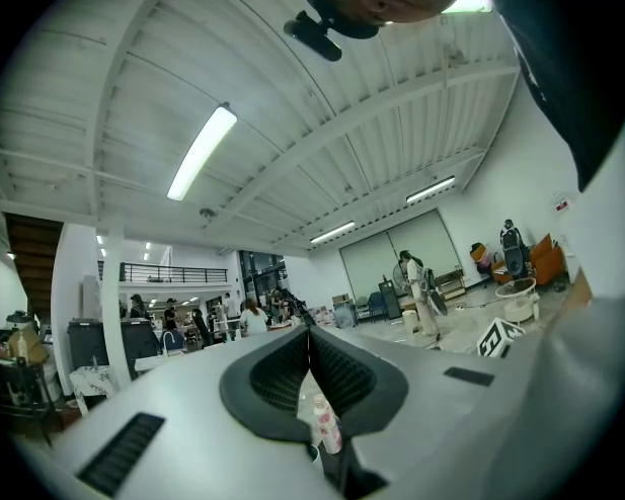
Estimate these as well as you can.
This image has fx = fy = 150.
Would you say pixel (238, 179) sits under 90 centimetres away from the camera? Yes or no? no
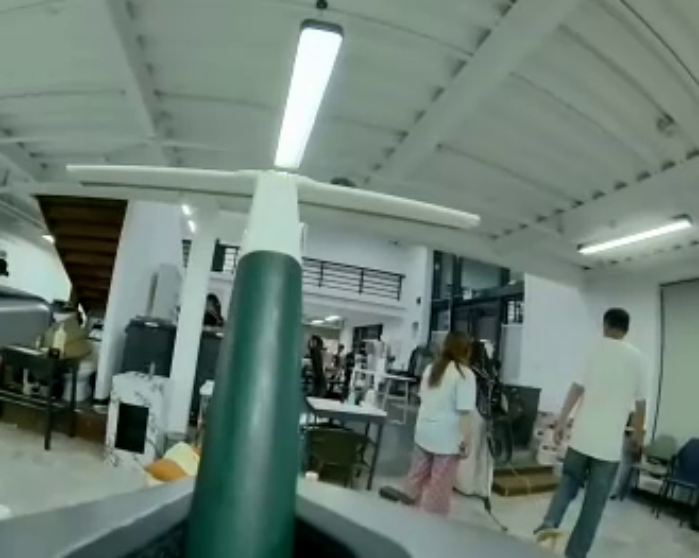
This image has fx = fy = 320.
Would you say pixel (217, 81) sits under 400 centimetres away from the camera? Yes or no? yes
